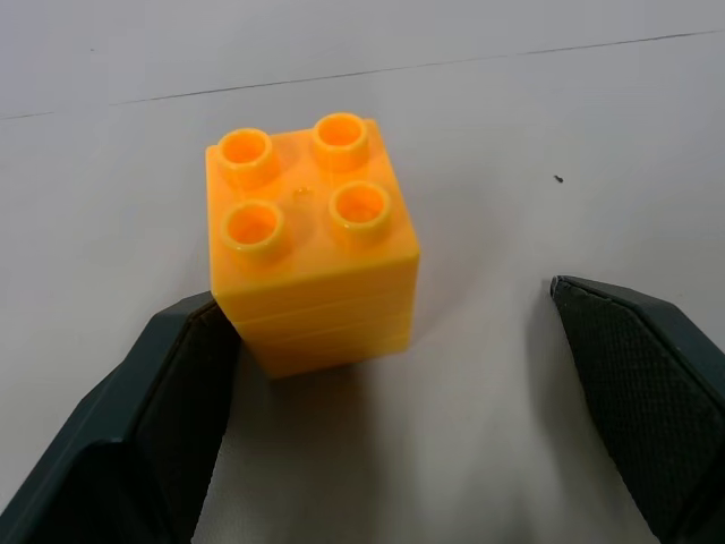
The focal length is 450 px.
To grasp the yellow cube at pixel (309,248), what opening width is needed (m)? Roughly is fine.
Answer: 0.03 meters
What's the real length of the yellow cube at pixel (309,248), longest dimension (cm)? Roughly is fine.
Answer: 5 centimeters
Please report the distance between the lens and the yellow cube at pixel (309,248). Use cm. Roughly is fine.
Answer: 7 centimeters
